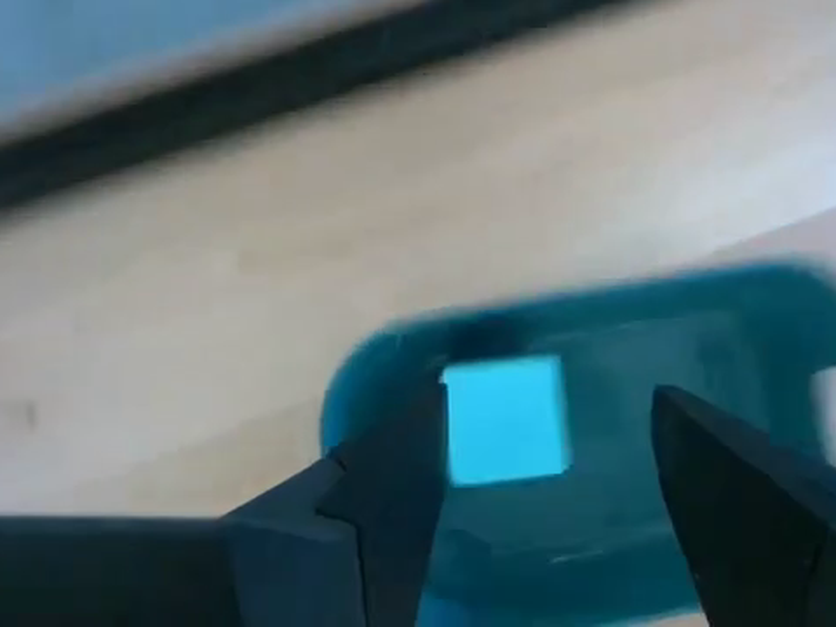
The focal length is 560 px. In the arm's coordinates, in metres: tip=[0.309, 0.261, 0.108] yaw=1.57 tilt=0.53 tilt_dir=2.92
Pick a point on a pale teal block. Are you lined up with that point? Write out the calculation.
Pale teal block: at (505, 418)
Where the gripper would land: (508, 415)
Gap right in the image: about -0.001 m
Gap up in the image: about -0.001 m
Image right, in the arm's axes = (cos(yaw), sin(yaw)) = (cos(1.57), sin(1.57)) = (0.001, 1.000)
Image up, in the arm's axes = (-sin(yaw), cos(yaw)) = (-1.000, 0.001)
Move = gap right * image right + gap up * image up = -0.001 * (0.001, 1.000) + (-0.001) * (-1.000, 0.001) = (0.001, -0.001) m
Goal = tip + move = (0.309, 0.261) + (0.001, -0.001) = (0.310, 0.260) m
Distance to move = sqrt(0.001^2 + (-0.001)^2) = 0.001 m
Lined up (within 0.02 m)? 0.001 < 0.02, so yes
